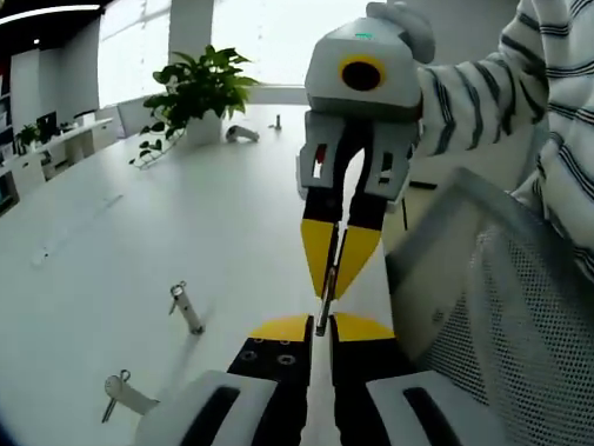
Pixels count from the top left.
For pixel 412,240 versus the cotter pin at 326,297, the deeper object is pixel 412,240.
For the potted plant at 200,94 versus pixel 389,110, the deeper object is the potted plant at 200,94.
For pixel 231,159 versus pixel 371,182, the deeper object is pixel 231,159.
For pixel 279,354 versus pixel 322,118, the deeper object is pixel 322,118.
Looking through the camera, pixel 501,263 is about 17cm away.
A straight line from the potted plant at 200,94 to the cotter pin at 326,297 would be 81cm long.
